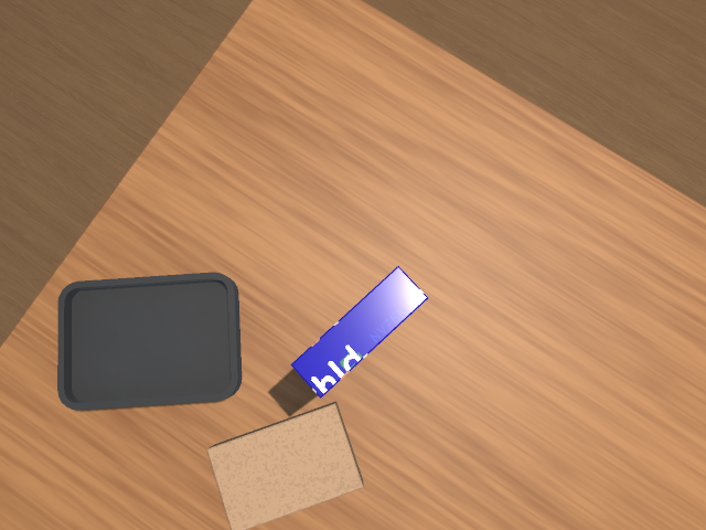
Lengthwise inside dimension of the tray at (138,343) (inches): 4.6 in
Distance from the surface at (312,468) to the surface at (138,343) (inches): 6.1 in
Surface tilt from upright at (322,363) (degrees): 90 degrees
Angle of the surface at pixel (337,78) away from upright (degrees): 90 degrees
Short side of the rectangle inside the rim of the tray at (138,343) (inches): 3.2 in
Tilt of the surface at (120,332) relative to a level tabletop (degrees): 0 degrees
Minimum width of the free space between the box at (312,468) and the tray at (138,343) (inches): 1.1 in
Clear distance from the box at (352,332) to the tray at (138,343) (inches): 2.1 in
